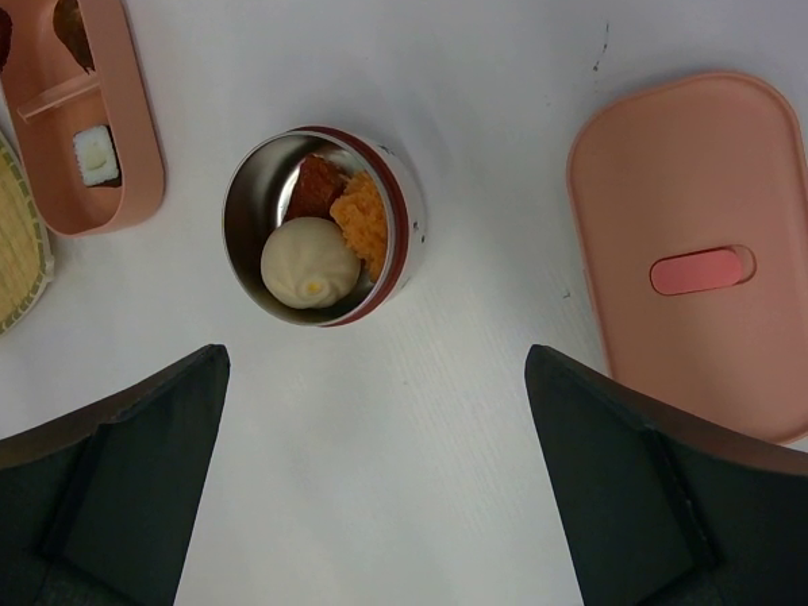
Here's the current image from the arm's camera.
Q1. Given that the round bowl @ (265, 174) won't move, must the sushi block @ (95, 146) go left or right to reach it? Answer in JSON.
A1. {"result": "right"}

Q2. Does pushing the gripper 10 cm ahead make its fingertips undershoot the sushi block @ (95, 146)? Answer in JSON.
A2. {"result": true}

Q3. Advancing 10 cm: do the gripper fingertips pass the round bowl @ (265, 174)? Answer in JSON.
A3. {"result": false}

